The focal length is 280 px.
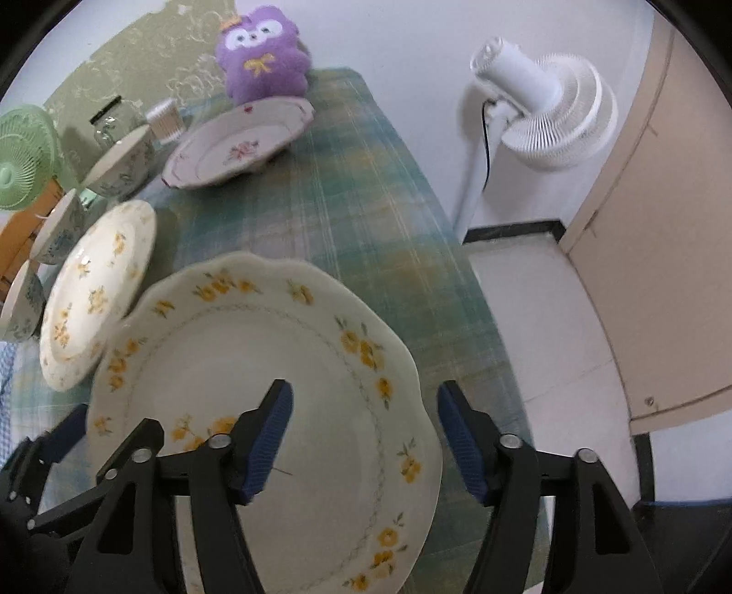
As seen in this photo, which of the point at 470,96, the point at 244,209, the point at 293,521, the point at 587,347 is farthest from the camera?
the point at 587,347

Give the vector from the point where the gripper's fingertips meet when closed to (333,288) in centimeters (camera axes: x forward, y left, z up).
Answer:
(0.4, 1.6, 4.8)

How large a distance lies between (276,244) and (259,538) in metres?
0.194

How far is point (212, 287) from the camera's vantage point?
5.97 inches

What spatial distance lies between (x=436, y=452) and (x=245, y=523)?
0.116 m

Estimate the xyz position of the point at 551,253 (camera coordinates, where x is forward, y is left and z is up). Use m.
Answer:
(1.016, -0.821, 0.261)

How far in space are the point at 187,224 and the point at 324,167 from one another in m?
0.140

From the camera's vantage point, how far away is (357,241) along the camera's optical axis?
0.189 m

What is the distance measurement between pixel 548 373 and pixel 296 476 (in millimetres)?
986

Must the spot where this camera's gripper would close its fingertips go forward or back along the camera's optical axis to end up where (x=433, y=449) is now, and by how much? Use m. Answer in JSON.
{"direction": "back", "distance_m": 0.039}

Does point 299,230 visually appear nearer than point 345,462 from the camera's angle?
No

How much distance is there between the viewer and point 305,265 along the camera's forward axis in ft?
0.461

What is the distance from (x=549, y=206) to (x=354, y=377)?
3.819 ft

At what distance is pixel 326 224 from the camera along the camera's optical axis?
0.199 metres

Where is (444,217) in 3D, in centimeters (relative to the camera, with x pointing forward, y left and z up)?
(19.3, -5.9, 7.1)

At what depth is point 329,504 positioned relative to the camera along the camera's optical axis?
0.118m

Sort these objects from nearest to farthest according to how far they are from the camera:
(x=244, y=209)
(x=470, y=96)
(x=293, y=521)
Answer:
(x=293, y=521)
(x=244, y=209)
(x=470, y=96)

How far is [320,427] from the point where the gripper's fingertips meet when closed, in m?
0.032

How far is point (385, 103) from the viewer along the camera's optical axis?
49.1cm

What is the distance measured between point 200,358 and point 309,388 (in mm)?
75

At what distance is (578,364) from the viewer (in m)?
0.818

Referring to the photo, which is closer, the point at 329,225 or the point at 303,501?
the point at 303,501

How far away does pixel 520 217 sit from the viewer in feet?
3.136

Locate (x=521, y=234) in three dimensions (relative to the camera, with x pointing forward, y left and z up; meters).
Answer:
(1.051, -0.682, 0.342)

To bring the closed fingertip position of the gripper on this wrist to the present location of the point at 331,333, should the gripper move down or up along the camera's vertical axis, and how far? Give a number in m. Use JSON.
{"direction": "up", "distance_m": 0.026}

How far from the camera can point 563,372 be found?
0.817 metres

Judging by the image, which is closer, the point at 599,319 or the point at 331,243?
the point at 331,243
